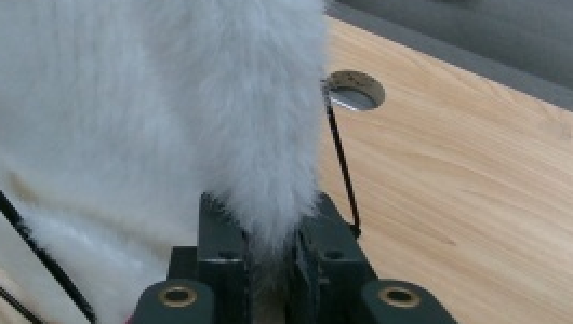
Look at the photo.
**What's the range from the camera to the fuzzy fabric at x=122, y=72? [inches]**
3.5 in

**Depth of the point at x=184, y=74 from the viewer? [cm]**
8.4 cm

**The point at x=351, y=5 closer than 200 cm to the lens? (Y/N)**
Y

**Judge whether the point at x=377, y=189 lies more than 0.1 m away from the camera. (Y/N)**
Y

